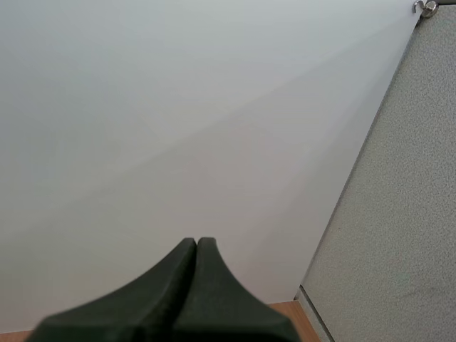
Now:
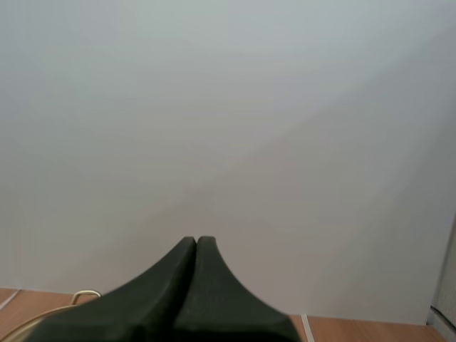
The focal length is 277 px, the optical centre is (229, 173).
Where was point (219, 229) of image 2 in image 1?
[93, 259]
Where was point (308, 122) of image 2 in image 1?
[199, 145]
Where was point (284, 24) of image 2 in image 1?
[167, 18]
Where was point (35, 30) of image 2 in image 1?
out of view
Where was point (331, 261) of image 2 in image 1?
hidden
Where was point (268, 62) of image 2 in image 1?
[145, 69]
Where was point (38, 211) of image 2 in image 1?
out of view
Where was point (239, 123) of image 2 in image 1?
[108, 146]
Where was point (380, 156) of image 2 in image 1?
[274, 178]
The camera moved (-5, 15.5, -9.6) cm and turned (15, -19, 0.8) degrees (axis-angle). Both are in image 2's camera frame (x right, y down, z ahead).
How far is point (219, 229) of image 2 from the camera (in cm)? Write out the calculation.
Same point in image 1: (93, 259)
Lens distortion: small
Without the rotation = (93, 259) rotated by (-15, 19, -0.8) degrees = (187, 335)
Disparity in y = 335 - 229 = 106 px
Pixels from centre = 335 - 173 = 162 px
Depth = (focal length × move down - pixels from centre × move ahead) / disparity = (277 × 15.5 - 162 × (-9.6)) / 106 = (4293.5 - (-1555.2)) / 106 = 5848.7 / 106 = 55.2 cm
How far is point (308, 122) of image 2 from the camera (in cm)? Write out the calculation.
Same point in image 1: (199, 145)
Lens distortion: small
Without the rotation = (199, 145) rotated by (-15, 19, -0.8) degrees = (293, 219)
Disparity in y = 219 - 122 = 97 px
Pixels from centre = 219 - 173 = 46 px
Depth = (focal length × move down - pixels from centre × move ahead) / disparity = (277 × 15.5 - 46 × (-9.6)) / 97 = (4293.5 - (-441.6)) / 97 = 4735.1 / 97 = 48.8 cm
